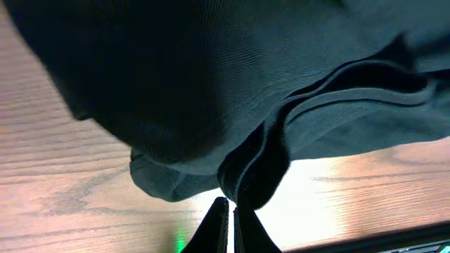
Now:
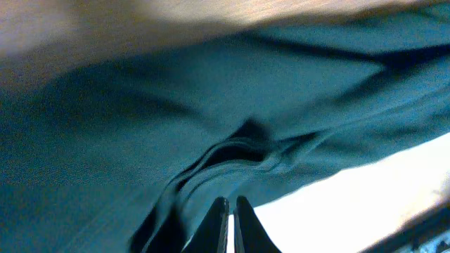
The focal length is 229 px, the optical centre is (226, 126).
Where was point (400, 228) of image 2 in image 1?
out of view
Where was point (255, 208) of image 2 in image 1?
[342, 156]
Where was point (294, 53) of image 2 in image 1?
out of view
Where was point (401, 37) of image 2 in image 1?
out of view
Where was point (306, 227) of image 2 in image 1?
[378, 189]
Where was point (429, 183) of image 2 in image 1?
out of view
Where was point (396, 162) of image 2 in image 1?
out of view
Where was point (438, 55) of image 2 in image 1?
out of view
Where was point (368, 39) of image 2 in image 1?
out of view
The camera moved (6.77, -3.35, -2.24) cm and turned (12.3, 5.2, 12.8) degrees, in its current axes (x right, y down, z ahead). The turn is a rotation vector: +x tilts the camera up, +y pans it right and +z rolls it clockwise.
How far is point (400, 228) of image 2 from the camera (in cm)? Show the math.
In image 1: out of view, so can't triangulate
Depth by eye ≈ 33.9 cm
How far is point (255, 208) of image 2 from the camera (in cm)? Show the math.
In image 1: (342, 156)
Lens distortion: small
With the camera's turn undone = (342, 156) rotated by (-12.3, -5.2, -12.8) degrees = (330, 181)
Disparity in x = 330 − 255 = 75 px
Pixels from centre = 330 − 226 = 104 px
Depth = (focal length × move right − pixels from centre × move ahead) / disparity = (229 × 6.77 − 104 × (-2.24)) / 75 = (1550.33 − (-232.96)) / 75 = 1783.29 / 75 = 23.8 cm
